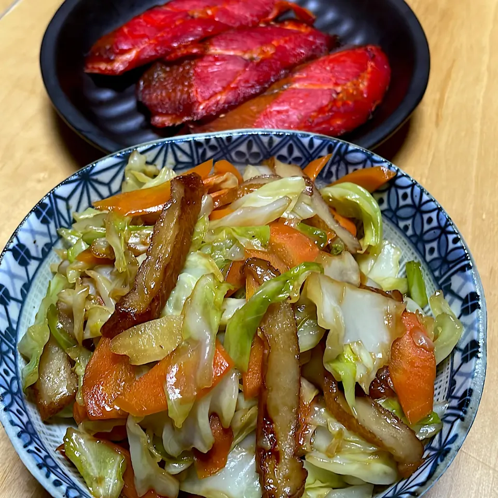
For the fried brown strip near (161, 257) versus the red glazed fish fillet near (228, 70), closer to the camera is the fried brown strip.
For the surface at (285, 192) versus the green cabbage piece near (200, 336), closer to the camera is the green cabbage piece near (200, 336).
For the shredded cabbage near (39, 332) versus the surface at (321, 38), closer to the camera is the shredded cabbage near (39, 332).
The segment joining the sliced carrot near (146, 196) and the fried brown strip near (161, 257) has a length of 1.9 in.
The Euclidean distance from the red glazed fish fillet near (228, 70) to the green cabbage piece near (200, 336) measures 8.5 in.
